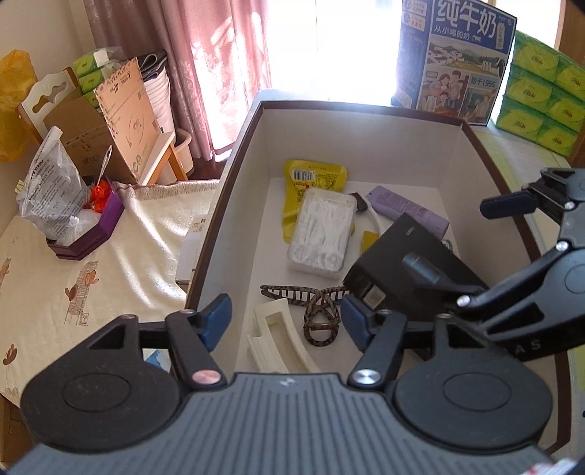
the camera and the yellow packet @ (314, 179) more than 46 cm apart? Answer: No
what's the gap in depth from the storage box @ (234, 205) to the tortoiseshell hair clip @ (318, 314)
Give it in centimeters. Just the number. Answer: 3.5
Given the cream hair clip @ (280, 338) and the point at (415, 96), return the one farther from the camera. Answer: point at (415, 96)
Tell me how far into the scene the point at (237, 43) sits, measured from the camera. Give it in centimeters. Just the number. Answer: 109.1
